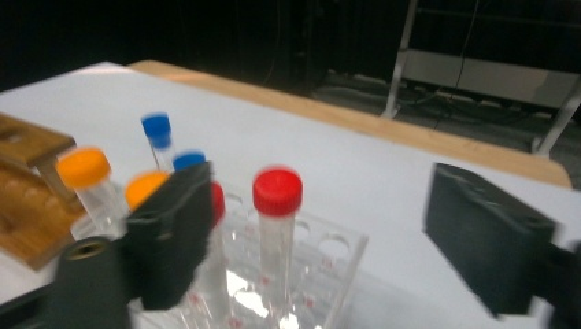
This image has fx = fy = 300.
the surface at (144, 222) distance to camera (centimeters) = 6.1
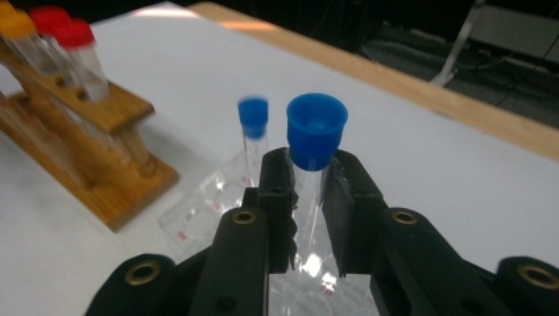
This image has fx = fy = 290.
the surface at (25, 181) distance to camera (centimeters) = 25.9
